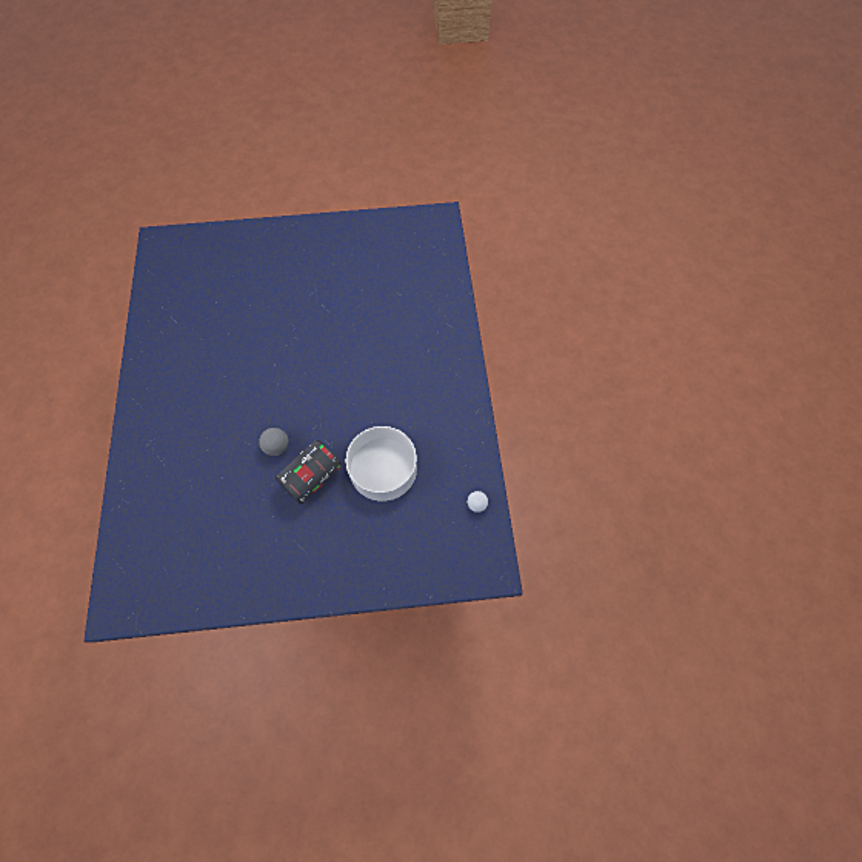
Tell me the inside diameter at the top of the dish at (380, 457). 5.2 in
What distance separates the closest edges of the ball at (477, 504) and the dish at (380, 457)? 4.5 in
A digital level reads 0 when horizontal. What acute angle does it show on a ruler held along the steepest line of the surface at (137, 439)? 0°
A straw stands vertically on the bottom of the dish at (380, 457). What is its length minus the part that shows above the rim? 2.2 in
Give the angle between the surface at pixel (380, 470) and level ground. 0°
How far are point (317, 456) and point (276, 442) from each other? 3.9 in
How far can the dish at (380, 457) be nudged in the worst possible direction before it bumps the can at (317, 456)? 0.5 in
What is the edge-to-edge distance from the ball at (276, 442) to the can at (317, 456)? 1.5 in
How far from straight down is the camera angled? 23°
